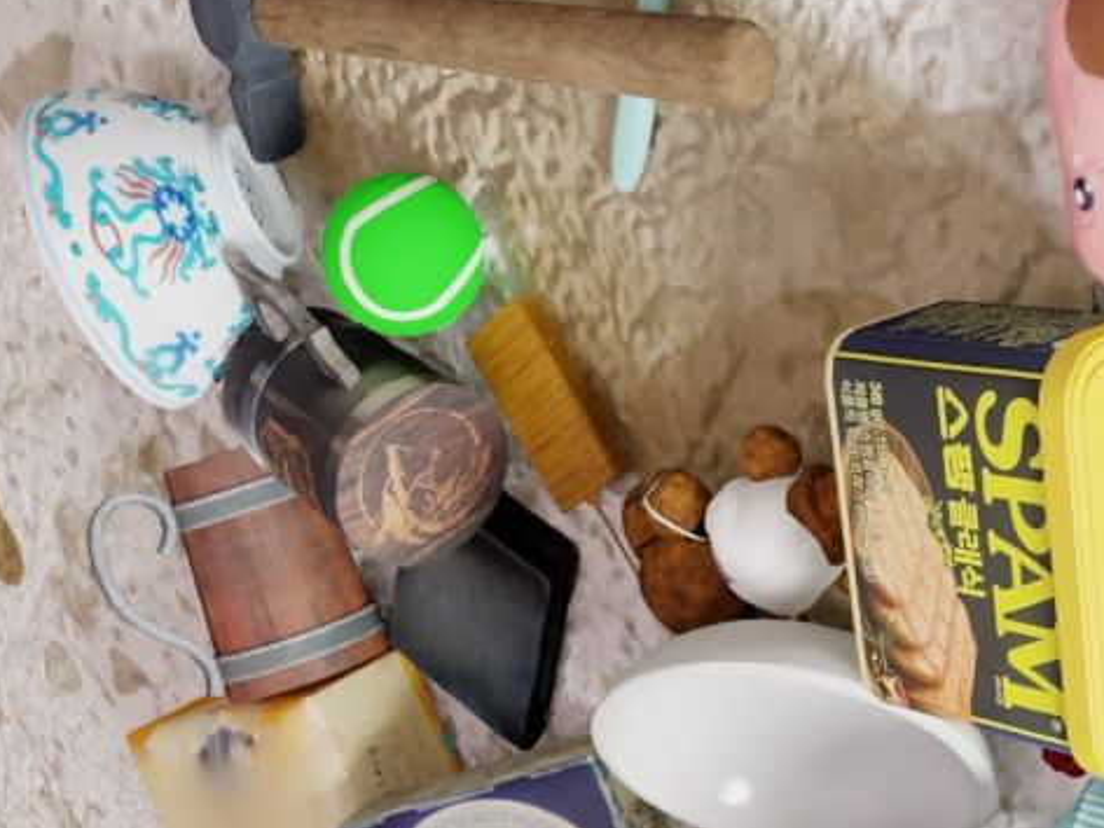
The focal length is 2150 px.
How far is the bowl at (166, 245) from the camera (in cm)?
92.9
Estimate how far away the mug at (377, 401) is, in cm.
89.2
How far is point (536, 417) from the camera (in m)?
0.863
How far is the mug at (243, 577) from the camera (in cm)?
100.1
